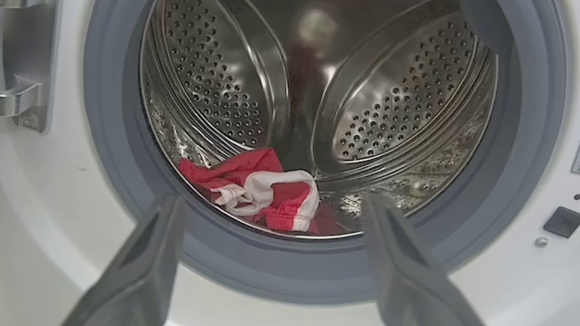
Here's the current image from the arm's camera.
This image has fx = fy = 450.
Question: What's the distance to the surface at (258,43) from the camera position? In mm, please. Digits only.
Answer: 698

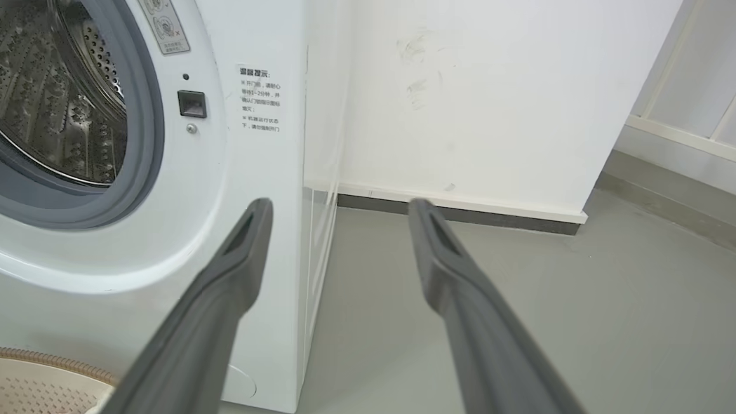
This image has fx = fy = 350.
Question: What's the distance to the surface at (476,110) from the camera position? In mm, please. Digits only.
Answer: 878

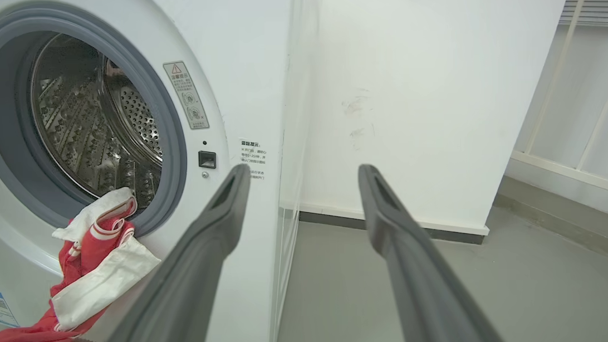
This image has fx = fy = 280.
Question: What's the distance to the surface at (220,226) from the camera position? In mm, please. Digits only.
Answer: 84

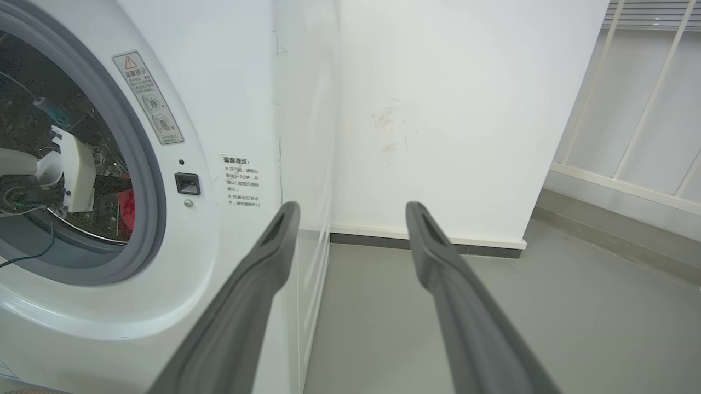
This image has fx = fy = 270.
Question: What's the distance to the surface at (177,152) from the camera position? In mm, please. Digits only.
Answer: 257

